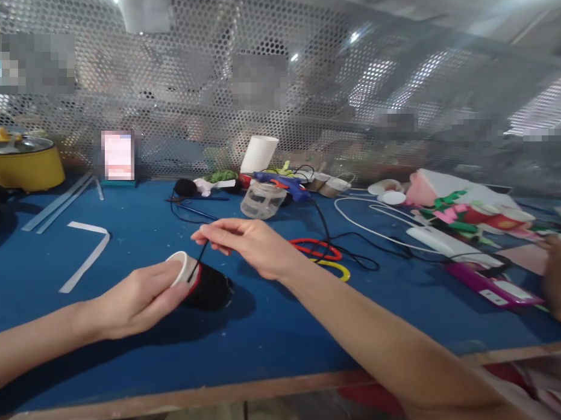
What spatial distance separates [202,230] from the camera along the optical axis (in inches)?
7.78

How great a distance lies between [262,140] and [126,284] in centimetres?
51.9

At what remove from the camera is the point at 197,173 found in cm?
60.0

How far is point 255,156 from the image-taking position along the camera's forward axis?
0.541 metres

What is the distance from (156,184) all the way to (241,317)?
0.473 metres

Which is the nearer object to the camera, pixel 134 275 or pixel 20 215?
pixel 134 275

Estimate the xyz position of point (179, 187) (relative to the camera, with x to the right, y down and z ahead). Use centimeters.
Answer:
(-25.1, -7.8, 45.6)

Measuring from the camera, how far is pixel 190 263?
0.614 feet

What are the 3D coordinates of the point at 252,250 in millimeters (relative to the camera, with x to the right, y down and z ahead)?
(-27, 53, 199)

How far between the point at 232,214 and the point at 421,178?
2.353 feet

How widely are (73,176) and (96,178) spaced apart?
6.4cm

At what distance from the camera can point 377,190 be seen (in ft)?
2.950

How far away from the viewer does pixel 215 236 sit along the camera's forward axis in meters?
0.198

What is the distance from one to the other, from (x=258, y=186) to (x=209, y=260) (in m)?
0.225

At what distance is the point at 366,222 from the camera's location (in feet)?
2.182

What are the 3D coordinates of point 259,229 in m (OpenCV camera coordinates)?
(-0.022, 0.028, 0.219)

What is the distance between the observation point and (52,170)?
0.958 feet

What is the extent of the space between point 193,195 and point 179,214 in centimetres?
10.6

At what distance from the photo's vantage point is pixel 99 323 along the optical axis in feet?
0.404
